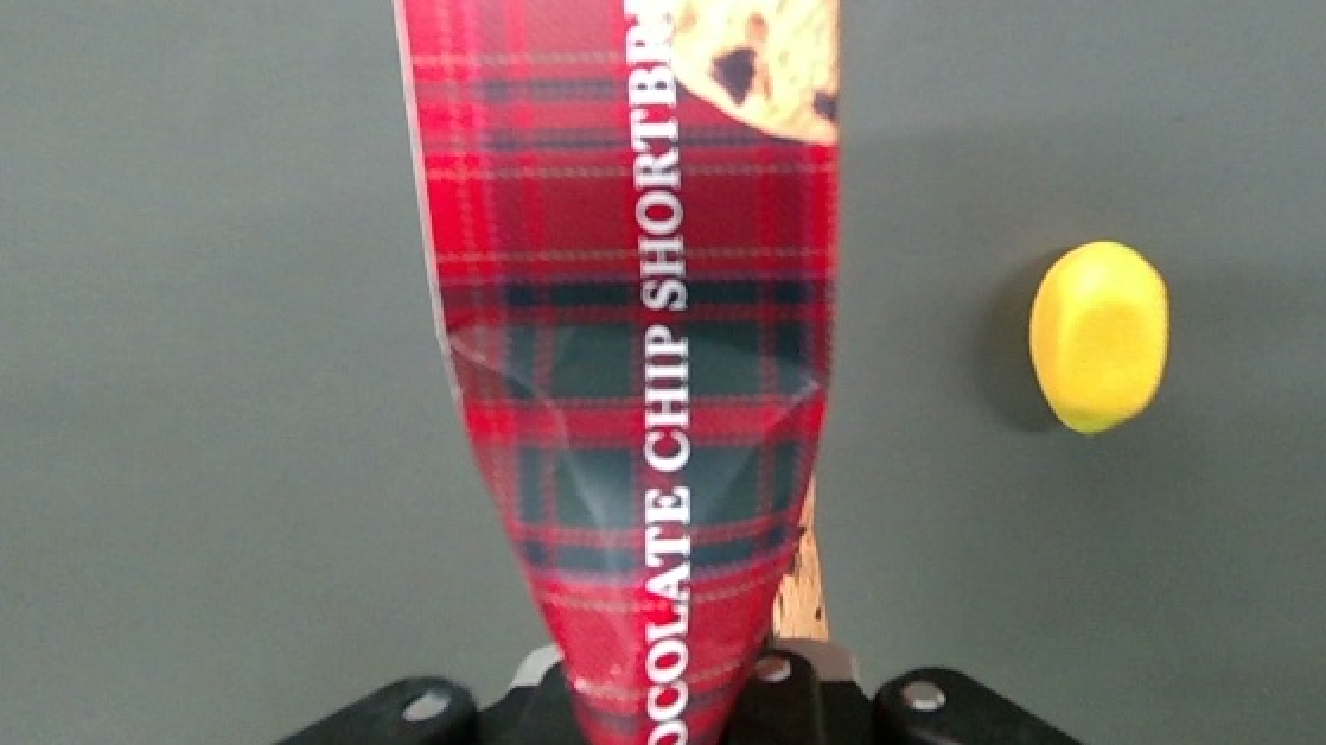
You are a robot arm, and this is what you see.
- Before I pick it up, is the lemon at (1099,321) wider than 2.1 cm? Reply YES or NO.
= YES
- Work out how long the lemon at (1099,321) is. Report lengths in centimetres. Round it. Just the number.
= 8
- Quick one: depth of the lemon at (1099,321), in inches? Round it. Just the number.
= 14
